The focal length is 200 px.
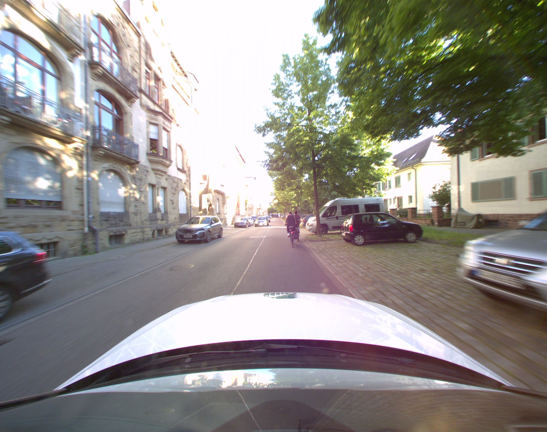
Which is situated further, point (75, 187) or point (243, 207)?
point (243, 207)

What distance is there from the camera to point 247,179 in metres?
68.5

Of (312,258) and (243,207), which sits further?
(243,207)

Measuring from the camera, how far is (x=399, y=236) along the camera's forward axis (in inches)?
357

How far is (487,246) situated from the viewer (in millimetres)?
2937

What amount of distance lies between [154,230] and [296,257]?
10.7 meters

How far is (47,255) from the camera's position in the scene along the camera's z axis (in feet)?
12.8

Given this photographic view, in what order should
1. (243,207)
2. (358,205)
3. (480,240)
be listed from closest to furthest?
(480,240)
(358,205)
(243,207)

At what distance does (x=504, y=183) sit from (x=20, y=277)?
65.1 feet

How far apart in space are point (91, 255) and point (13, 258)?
6.00m

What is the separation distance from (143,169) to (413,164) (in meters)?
26.1

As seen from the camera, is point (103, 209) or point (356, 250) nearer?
point (356, 250)

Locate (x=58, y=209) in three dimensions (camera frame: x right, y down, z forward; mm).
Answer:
(-8303, -189, 7760)

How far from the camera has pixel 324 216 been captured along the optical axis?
13942mm

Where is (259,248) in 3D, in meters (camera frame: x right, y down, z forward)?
(-0.82, 1.53, 9.33)

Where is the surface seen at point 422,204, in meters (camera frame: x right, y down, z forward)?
(15.99, -1.15, 22.58)

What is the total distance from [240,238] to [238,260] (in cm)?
650

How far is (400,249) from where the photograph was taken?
7516 millimetres

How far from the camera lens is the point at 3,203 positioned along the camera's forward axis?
19.9 ft

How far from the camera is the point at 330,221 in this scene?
1402 centimetres

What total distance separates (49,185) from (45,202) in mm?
622

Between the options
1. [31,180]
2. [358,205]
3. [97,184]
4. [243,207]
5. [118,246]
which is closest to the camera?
[31,180]

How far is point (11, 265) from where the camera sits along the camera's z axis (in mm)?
3279
